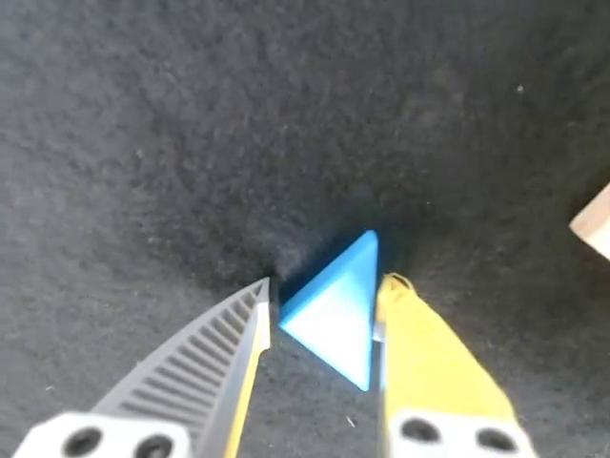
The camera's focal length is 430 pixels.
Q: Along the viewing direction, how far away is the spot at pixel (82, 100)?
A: 11.0 centimeters
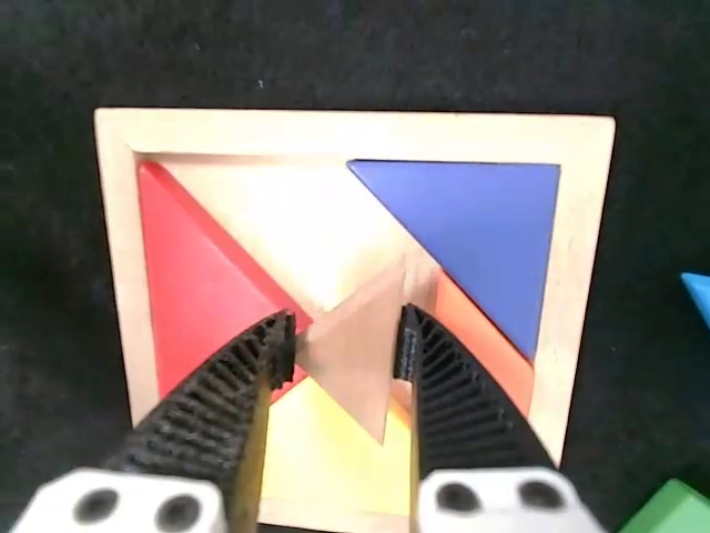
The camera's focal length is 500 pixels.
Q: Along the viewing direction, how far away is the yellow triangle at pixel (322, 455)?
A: 15.9 centimeters
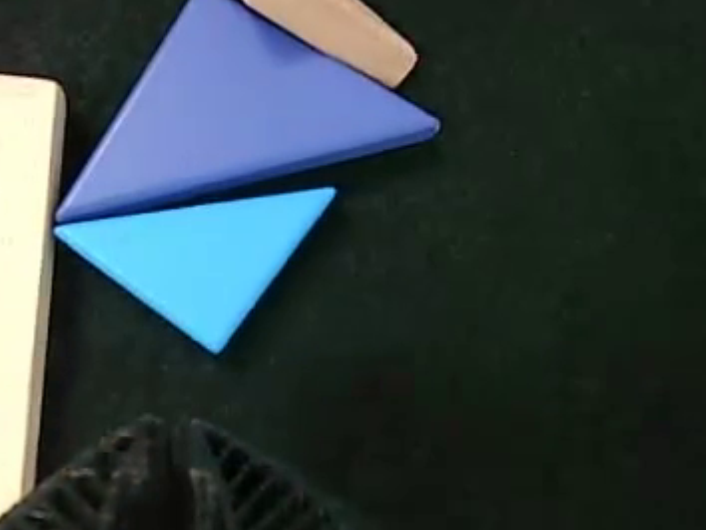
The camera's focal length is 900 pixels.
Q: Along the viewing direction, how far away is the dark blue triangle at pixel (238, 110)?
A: 15.9 centimeters
